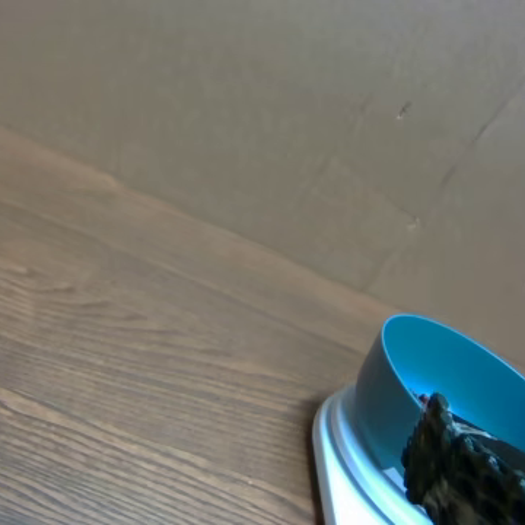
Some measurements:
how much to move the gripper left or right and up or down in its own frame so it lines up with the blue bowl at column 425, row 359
Right by 19.6 cm and down by 17.8 cm

